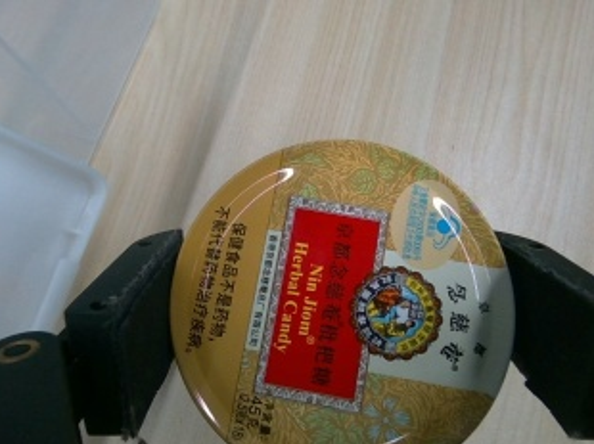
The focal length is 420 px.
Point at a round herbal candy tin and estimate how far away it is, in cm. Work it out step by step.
Position in the image: (343, 312)
Edges: (173, 299), (512, 299)
Size in pixels = 512 − 173 = 339 px
Physical size ≈ 6.6 cm
Distance = focal length × physical size ÷ size in pixels = 420 × 6.6 ÷ 339 = 8.2 cm
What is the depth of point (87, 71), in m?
0.181
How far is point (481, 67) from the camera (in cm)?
18.6
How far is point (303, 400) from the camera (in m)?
0.077
